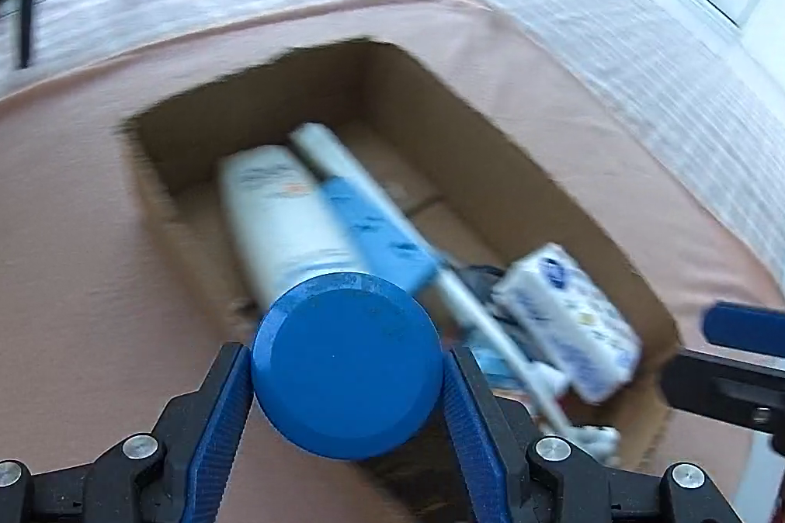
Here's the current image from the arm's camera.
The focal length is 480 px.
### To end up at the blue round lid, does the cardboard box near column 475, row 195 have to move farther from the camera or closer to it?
closer

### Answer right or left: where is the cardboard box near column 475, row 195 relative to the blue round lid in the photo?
right

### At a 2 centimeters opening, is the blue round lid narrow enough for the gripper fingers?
no

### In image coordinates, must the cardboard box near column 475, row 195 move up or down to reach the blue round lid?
down

